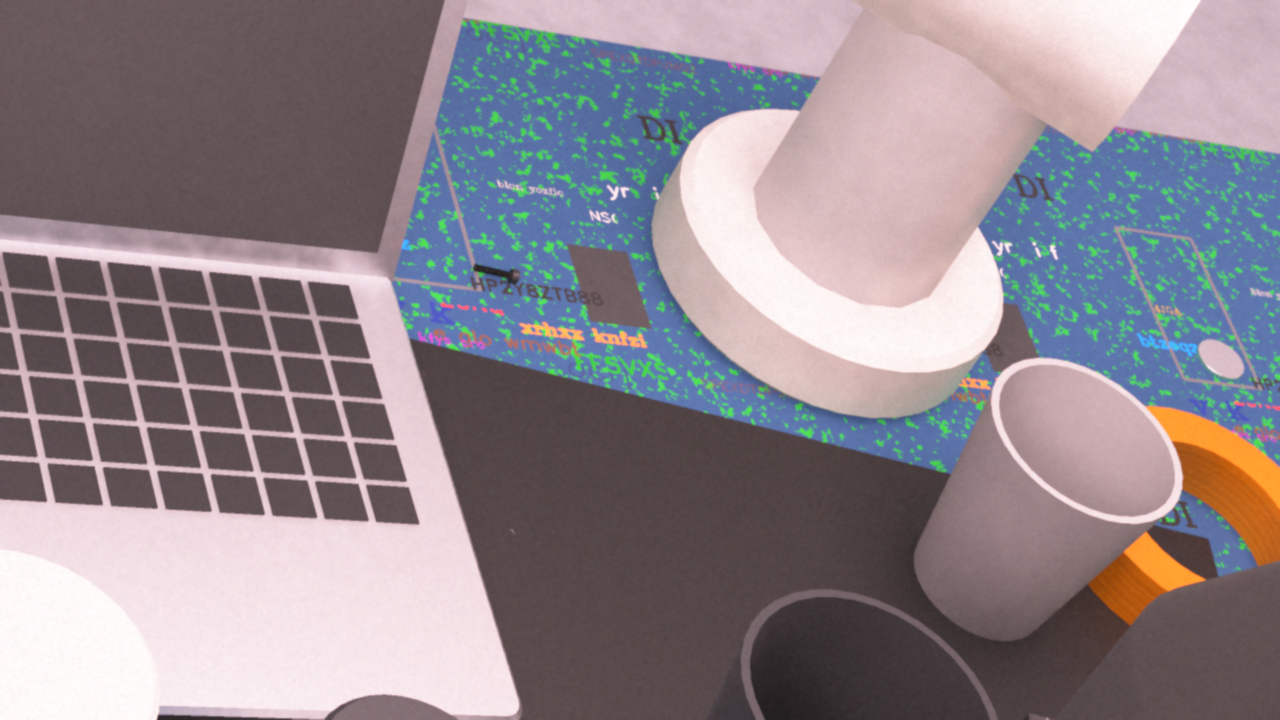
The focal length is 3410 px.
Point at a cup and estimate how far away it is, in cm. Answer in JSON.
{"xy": [1020, 526], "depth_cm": 122.0}
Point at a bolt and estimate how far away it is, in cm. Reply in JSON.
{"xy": [509, 275], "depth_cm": 129.0}
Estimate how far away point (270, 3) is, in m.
1.178
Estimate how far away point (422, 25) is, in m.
1.206
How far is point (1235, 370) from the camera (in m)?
1.450
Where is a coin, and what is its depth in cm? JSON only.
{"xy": [1220, 360], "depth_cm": 145.0}
